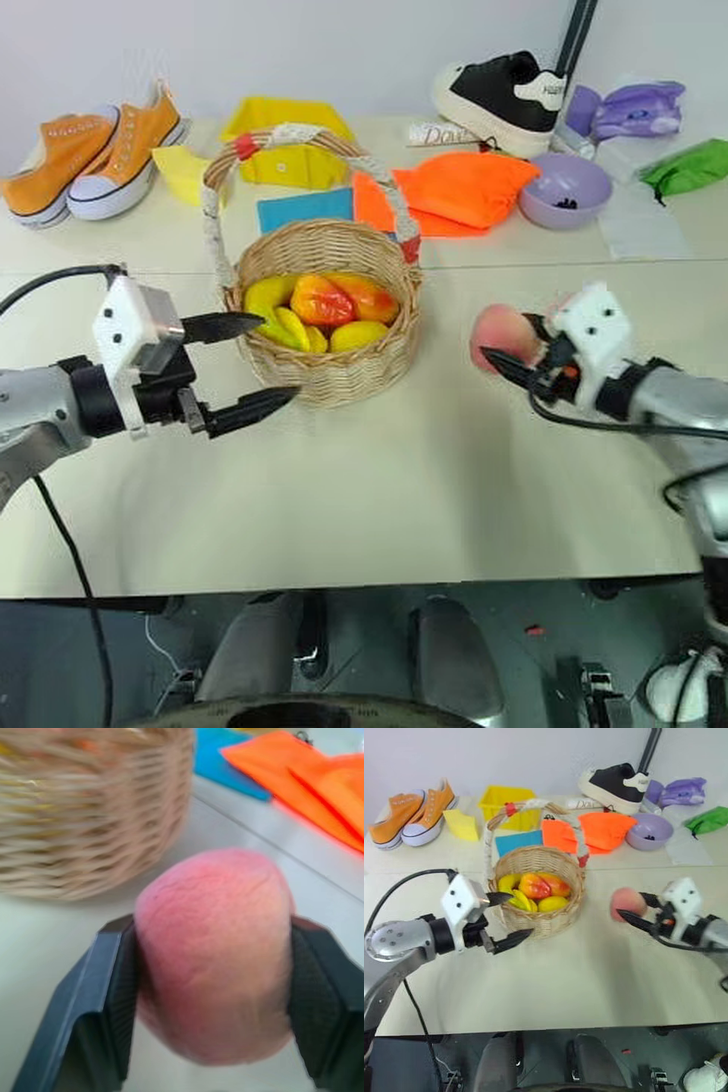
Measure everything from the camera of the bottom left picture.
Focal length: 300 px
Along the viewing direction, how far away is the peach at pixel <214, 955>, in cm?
The peach at pixel <214, 955> sits about 7.3cm away.
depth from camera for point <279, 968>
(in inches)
Roughly 3.0in.
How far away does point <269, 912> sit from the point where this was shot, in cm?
Roughly 7.8cm.
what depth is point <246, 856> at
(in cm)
Looks like 9.1cm.
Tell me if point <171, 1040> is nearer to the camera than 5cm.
no
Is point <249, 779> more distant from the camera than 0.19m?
yes
